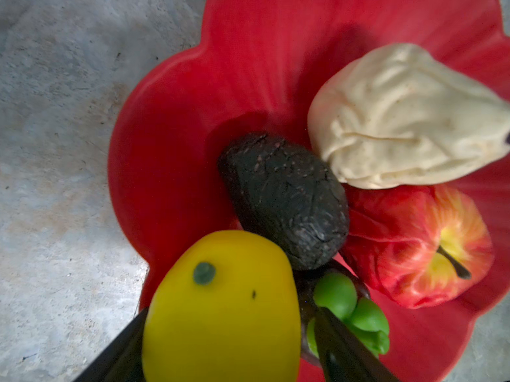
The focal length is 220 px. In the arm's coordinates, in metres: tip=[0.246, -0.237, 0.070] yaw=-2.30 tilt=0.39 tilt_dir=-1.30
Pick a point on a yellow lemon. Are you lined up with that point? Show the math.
Yellow lemon: pixel (223, 329)
Spot straight below the gripper: (235, 313)
Offset right in the image: about -0.010 m
Offset up in the image: about 0.014 m, ignoring height (the point only appears below the landing spot because of the viewpoint)
Image right, in the arm's axes = (cos(yaw), sin(yaw)) = (cos(-2.30), sin(-2.30)) = (-0.666, -0.746)
Image up, in the arm's axes = (-sin(yaw), cos(yaw)) = (0.746, -0.666)
Move = offset right * image right + offset up * image up = -0.010 * (-0.666, -0.746) + 0.014 * (0.746, -0.666) = (0.017, -0.002) m
New position = tip + move = (0.246, -0.237) + (0.017, -0.002) = (0.263, -0.239) m
Distance to move = sqrt(0.017^2 + (-0.002)^2) = 0.017 m
Lined up (within 0.02 m)? 0.017 < 0.02, so yes
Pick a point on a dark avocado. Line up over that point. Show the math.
Dark avocado: pixel (289, 199)
Spot straight below the gripper: (235, 313)
Offset right in the image: about 0.028 m
Offset up in the image: about 0.044 m
Image right, in the arm's axes = (cos(yaw), sin(yaw)) = (cos(-2.30), sin(-2.30)) = (-0.666, -0.746)
Image up, in the arm's axes = (-sin(yaw), cos(yaw)) = (0.746, -0.666)
Move = offset right * image right + offset up * image up = 0.028 * (-0.666, -0.746) + 0.044 * (0.746, -0.666) = (0.014, -0.050) m
New position = tip + move = (0.246, -0.237) + (0.014, -0.050) = (0.260, -0.287) m
Distance to move = sqrt(0.014^2 + (-0.050)^2) = 0.052 m
Lined up before moving (within 0.02 m)? 0.052 >= 0.02, so no
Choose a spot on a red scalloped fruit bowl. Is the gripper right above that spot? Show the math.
Red scalloped fruit bowl: pixel (280, 38)
Spot straight below the gripper: (235, 313)
Offset right in the image: about 0.031 m
Offset up in the image: about 0.120 m
Image right, in the arm's axes = (cos(yaw), sin(yaw)) = (cos(-2.30), sin(-2.30)) = (-0.666, -0.746)
Image up, in the arm's axes = (-sin(yaw), cos(yaw)) = (0.746, -0.666)
Move = offset right * image right + offset up * image up = 0.031 * (-0.666, -0.746) + 0.120 * (0.746, -0.666) = (0.069, -0.103) m
New position = tip + move = (0.246, -0.237) + (0.069, -0.103) = (0.315, -0.340) m
Distance to move = sqrt(0.069^2 + (-0.103)^2) = 0.124 m
Lined up (within 0.02 m)? 0.124 >= 0.02, so no
